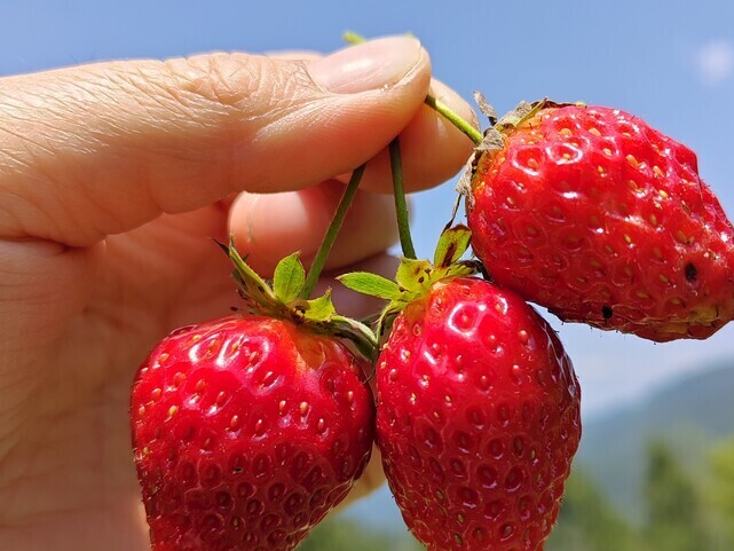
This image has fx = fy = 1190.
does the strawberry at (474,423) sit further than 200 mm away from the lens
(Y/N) N
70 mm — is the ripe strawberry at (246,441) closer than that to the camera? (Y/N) N
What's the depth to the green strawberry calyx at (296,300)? Roughly 158 mm.
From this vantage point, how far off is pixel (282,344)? It's about 155 mm away.
